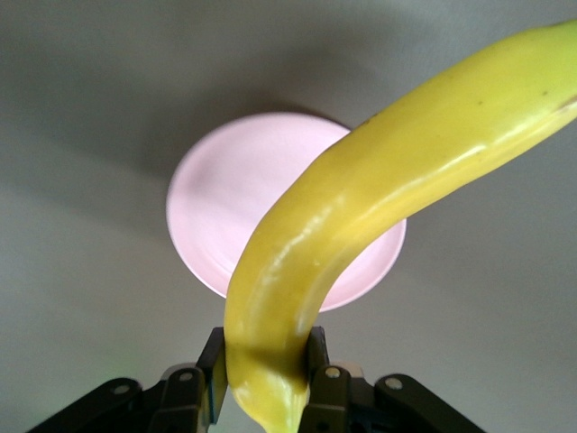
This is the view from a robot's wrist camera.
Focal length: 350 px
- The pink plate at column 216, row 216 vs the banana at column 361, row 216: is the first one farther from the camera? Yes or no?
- Yes.
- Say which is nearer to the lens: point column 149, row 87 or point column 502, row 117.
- Point column 502, row 117.
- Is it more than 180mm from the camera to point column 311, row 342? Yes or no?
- No.
